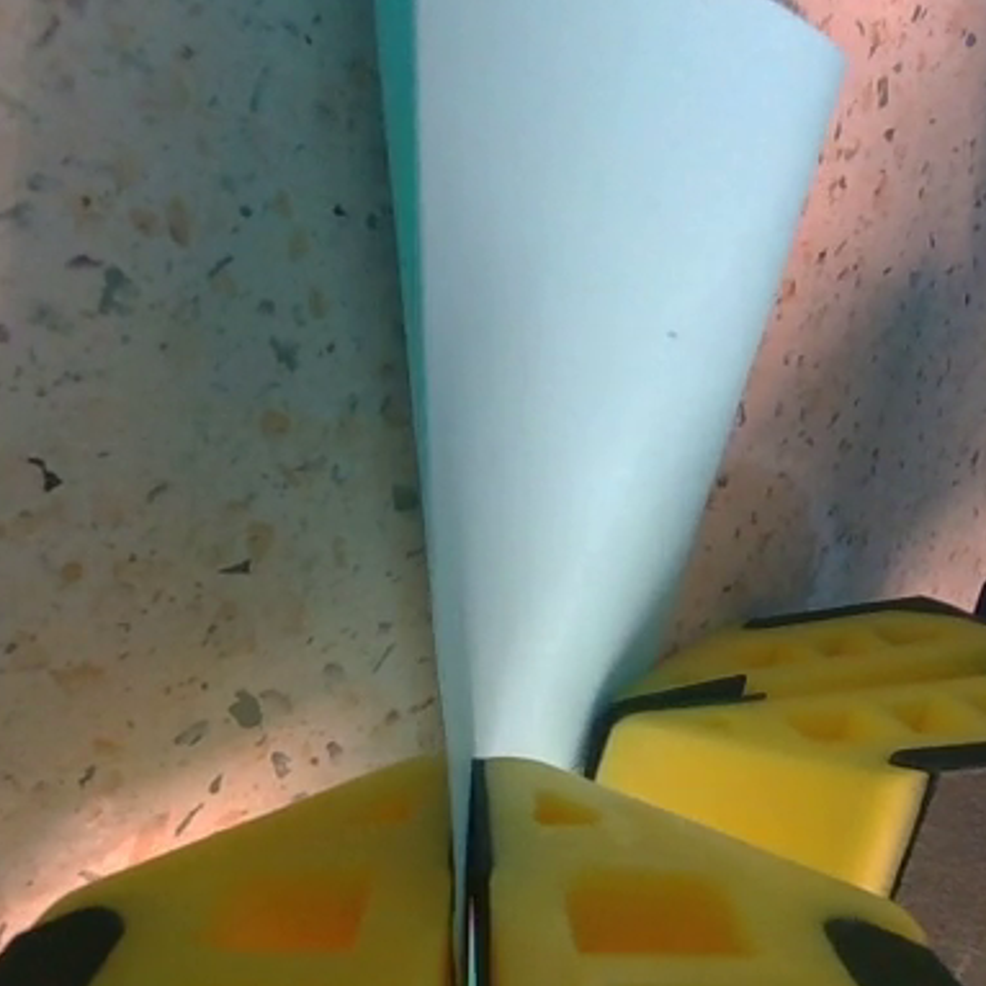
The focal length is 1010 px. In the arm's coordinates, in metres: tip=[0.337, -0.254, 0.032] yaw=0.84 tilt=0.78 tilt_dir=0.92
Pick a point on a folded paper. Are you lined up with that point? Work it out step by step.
Folded paper: pixel (601, 335)
Spot straight below the gripper: (330, 697)
Offset right in the picture ≈ 0.041 m
Offset up in the picture ≈ 0.032 m
Picture right, in the arm's axes = (cos(yaw), sin(yaw)) = (cos(0.84), sin(0.84)) = (0.667, 0.745)
Picture up, in the arm's axes = (-sin(yaw), cos(yaw)) = (-0.745, 0.667)
Move = offset right × picture right + offset up × picture up = 0.041 × (0.667, 0.745) + 0.032 × (-0.745, 0.667) = (0.004, 0.052) m
Goal = tip + move = (0.337, -0.254) + (0.004, 0.052) = (0.341, -0.202) m
Distance to move = √(0.004² + 0.052²) = 0.052 m
Lined up (within 0.02 m)? 0.052 ≥ 0.02, so no
